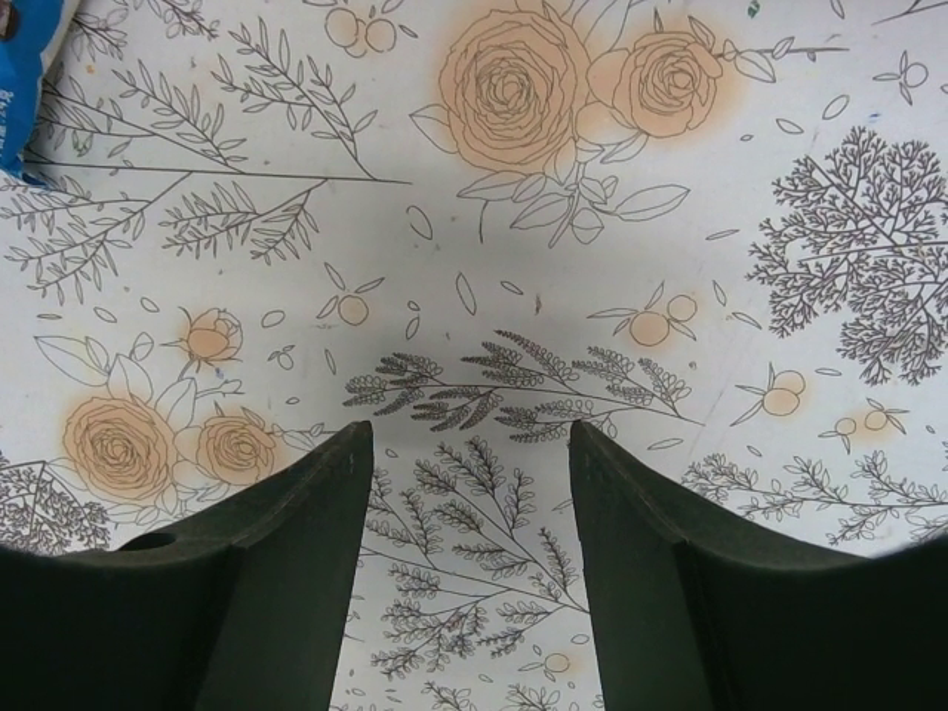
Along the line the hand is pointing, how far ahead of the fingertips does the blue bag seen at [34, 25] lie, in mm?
74 mm
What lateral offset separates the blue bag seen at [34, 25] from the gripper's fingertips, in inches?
4.3 in to the left
